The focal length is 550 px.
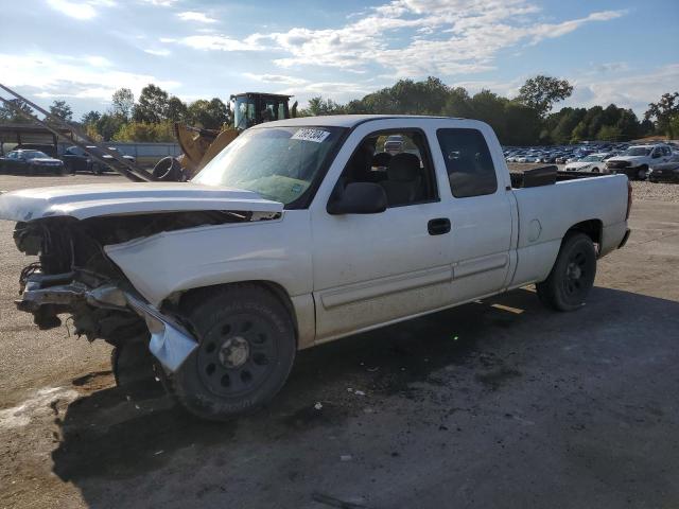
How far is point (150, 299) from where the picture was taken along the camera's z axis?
10.2 ft

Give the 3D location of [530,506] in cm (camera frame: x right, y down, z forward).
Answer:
(93, 123, 266)

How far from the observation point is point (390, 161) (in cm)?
449

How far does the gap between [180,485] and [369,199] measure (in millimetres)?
1994

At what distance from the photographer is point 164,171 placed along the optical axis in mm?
6578

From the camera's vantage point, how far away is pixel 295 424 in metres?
3.44

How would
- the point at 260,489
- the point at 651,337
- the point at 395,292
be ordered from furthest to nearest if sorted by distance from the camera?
the point at 651,337, the point at 395,292, the point at 260,489

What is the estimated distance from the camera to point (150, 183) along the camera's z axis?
3812 mm

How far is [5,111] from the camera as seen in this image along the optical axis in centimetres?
529

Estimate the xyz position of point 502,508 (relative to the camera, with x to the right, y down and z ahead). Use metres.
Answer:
(0.79, 1.23, 2.64)

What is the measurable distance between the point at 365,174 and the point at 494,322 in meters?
1.98

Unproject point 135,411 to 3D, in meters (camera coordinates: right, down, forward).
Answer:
(-1.34, 1.03, 3.58)

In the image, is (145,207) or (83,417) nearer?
(145,207)

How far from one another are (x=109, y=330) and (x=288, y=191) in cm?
144

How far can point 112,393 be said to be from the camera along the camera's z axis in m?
3.84

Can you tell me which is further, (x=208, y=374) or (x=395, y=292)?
(x=395, y=292)

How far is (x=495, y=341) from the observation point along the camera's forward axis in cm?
488

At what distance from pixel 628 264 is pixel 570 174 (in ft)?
7.41

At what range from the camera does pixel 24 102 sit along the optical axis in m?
4.69

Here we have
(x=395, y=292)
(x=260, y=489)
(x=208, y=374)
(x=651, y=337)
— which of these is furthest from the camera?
(x=651, y=337)

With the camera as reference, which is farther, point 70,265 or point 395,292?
point 395,292

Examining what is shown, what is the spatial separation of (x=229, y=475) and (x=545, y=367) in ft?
8.67

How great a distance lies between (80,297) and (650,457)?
3.40 metres
